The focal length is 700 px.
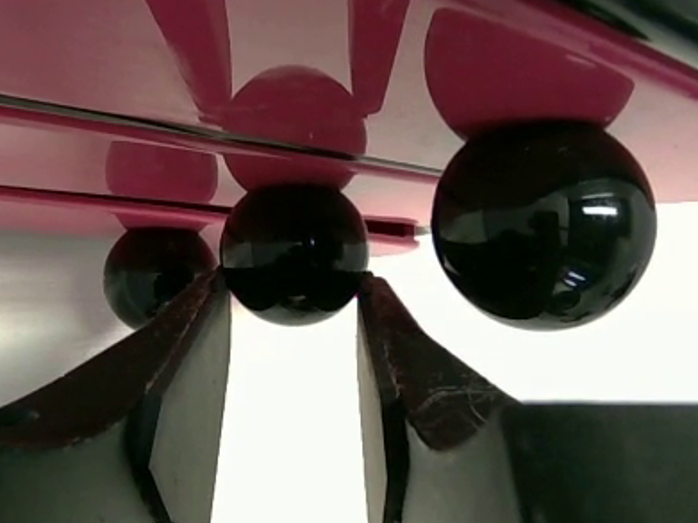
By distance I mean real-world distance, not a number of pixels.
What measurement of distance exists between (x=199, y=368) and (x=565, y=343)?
293 mm

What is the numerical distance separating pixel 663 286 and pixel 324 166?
1.259 ft

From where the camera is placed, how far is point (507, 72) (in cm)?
8.4

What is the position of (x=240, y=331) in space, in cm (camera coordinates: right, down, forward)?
(-3.8, 2.4, 24.6)

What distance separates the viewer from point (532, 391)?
1.161ft

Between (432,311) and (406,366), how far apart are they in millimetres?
218

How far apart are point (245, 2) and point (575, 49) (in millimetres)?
37

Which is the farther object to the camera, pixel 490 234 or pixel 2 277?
pixel 2 277

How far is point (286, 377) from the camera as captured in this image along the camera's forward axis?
25.8 centimetres

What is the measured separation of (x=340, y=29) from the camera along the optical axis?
7.2 centimetres

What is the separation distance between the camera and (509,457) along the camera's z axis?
0.042 meters

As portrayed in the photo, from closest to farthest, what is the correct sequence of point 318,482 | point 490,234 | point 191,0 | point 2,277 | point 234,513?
point 191,0
point 490,234
point 2,277
point 234,513
point 318,482

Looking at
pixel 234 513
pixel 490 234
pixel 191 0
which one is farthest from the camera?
pixel 234 513

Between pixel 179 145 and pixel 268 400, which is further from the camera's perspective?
pixel 268 400

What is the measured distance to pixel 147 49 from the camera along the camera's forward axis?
0.076 metres

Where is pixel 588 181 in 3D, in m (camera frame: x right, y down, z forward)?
(0.033, -0.011, 0.099)

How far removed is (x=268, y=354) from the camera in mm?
254

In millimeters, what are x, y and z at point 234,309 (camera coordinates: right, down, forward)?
(-40, 17, 245)

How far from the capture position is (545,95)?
0.092 m

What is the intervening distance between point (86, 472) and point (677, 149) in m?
0.102

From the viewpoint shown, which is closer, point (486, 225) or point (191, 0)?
point (191, 0)

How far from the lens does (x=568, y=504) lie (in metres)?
0.039
